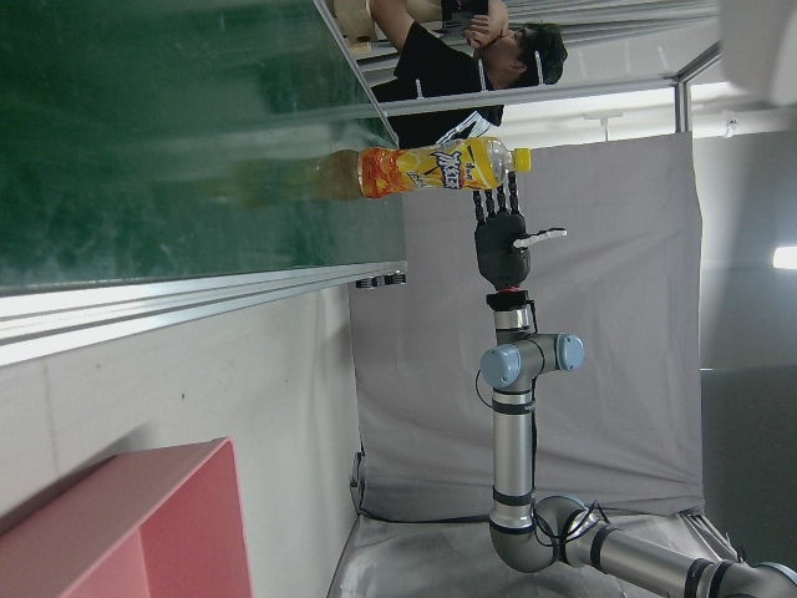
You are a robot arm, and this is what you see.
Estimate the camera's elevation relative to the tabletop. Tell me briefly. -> The lens's height over the tabletop is 12.0 cm.
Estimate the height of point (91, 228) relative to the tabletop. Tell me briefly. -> Relative to the tabletop, the height of point (91, 228) is 0.0 cm.
